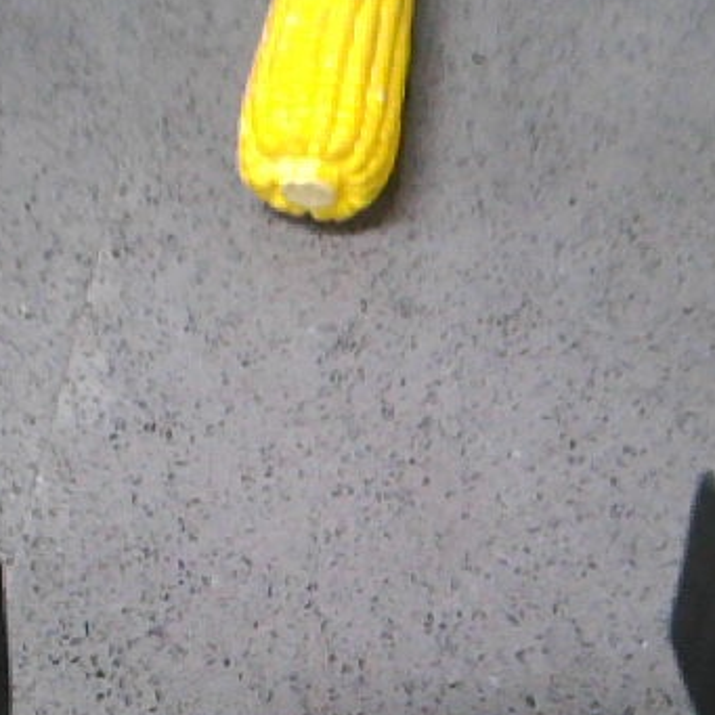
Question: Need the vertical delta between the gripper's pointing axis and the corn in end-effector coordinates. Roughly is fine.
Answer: Just 2 centimetres up.

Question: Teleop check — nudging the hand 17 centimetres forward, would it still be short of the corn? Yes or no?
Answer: Yes

